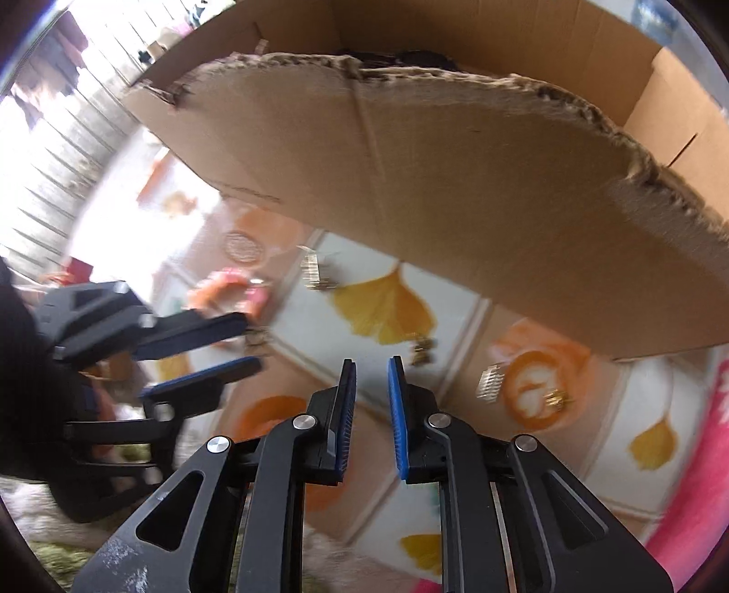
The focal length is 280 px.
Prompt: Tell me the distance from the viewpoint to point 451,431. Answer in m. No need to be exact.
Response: 0.07 meters

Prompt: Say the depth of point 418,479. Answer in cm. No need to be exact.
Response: 6 centimeters

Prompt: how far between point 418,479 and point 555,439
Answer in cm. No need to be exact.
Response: 8 centimeters

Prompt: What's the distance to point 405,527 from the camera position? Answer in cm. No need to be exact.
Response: 10 centimeters

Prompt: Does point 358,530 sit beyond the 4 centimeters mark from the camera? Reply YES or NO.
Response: YES

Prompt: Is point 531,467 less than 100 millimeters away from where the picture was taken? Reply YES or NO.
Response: YES

